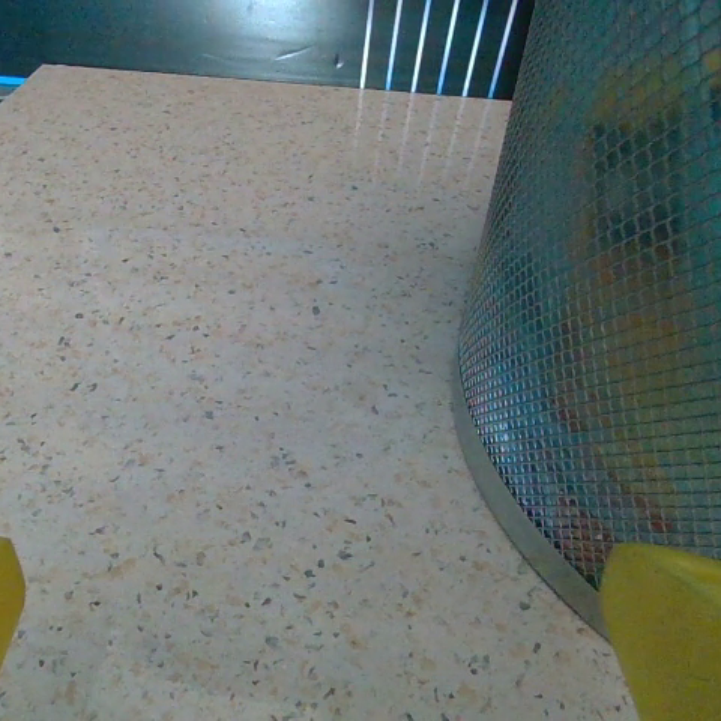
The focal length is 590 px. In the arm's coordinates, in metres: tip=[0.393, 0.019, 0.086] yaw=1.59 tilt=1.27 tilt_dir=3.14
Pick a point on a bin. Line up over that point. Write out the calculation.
Bin: pixel (631, 301)
Spot straight below the gripper: (289, 709)
Offset right in the picture ≈ 0.064 m
Offset up in the picture ≈ 0.050 m
Picture right, in the arm's axes = (cos(yaw), sin(yaw)) = (cos(1.59), sin(1.59)) = (-0.019, 1.000)
Picture up, in the arm's axes = (-sin(yaw), cos(yaw)) = (-1.000, -0.019)
Move = offset right × picture right + offset up × picture up = 0.064 × (-0.019, 1.000) + 0.050 × (-1.000, -0.019) = (-0.051, 0.063) m
New position = tip + move = (0.393, 0.019) + (-0.051, 0.063) = (0.342, 0.082) m
Length of the move = √((-0.051)² + 0.063²) = 0.081 m
Already lined up (within 0.02 m)? 0.081 ≥ 0.02, so no
